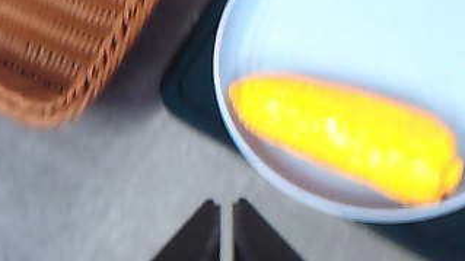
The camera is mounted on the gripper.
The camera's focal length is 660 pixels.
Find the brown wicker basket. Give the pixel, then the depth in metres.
<22, 26>, 0.48m

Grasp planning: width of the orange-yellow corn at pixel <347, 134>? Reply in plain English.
Probably around 0.05m.

